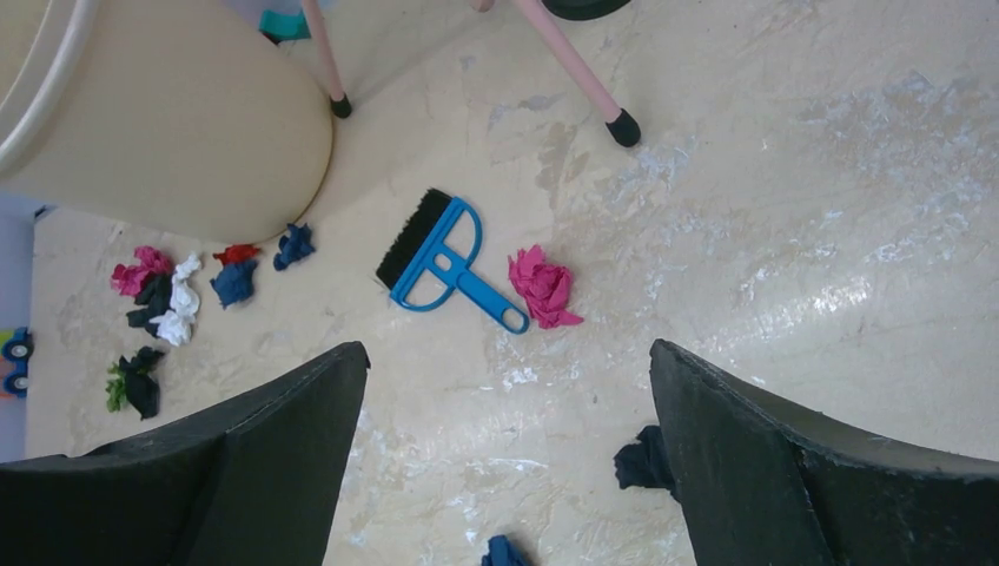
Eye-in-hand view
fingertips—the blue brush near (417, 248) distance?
32.5 centimetres
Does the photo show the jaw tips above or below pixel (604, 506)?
above
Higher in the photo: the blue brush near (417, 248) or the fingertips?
the blue brush near (417, 248)
